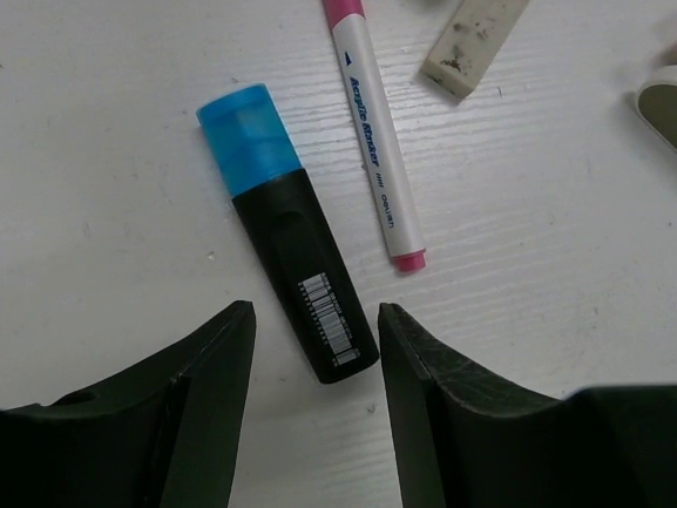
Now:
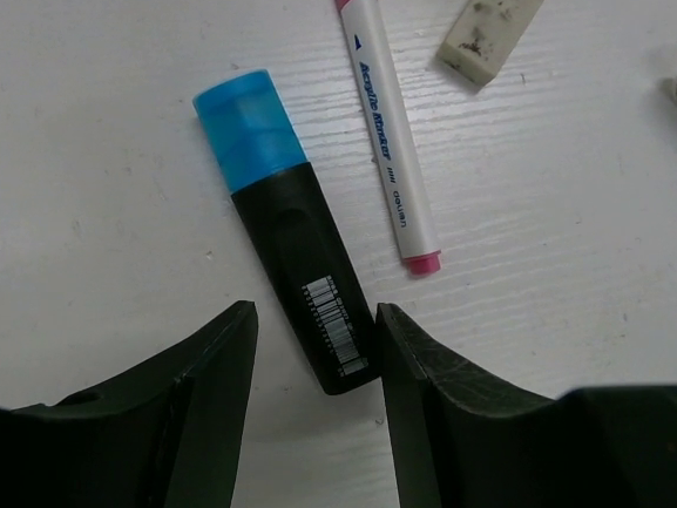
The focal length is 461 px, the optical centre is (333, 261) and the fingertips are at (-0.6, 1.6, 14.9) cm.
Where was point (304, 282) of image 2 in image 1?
[300, 278]
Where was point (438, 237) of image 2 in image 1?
[423, 237]
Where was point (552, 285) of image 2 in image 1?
[528, 281]
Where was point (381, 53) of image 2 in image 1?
[370, 68]
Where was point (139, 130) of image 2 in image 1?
[145, 139]
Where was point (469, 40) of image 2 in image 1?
[450, 57]
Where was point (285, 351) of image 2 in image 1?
[282, 343]
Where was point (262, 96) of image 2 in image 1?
[260, 108]
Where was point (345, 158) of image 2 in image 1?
[337, 165]
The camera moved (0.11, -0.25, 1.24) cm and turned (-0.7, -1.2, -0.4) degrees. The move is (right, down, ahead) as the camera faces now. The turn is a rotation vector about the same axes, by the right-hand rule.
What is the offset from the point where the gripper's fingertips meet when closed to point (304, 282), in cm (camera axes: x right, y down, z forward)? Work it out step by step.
Match in image 1: (300, 278)
Lens distortion: small, but the parallax is too slight for a reliable depth
Depth ≈ 14.5 cm
Right of the camera = (x − centre x) × depth ÷ focal length = (304 − 333) × 14.5 ÷ 461 = -0.9 cm
Down from the camera = (y − centre y) × depth ÷ focal length = (282 − 261) × 14.5 ÷ 461 = 0.7 cm
Offset = (right, down, depth) − fingertips = (-0.9, 0.7, 14.5) − (-0.6, 1.6, 14.9) = (-0.3, -0.9, -0.4) cm
If I closed now, would that point be between the fingertips? yes
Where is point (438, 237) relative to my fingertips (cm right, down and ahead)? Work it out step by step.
Match in image 1: (423, 237)
Lens distortion: small
Corrected for the turn = (423, 237) rotated by (0.7, 1.2, 0.4) degrees = (433, 232)
Shift in x = 433 − 438 = -5 px, too small to triangulate
Depth ≈ 15.3 cm
Right of the camera = (x − centre x) × depth ÷ focal length = (438 − 333) × 15.3 ÷ 461 = 3.5 cm
Down from the camera = (y − centre y) × depth ÷ focal length = (237 − 261) × 15.3 ÷ 461 = -0.8 cm
Offset = (right, down, depth) − fingertips = (3.5, -0.8, 15.3) − (-0.6, 1.6, 14.9) = (4.1, -2.4, 0.4) cm
If I closed now, would that point be between the fingertips? no
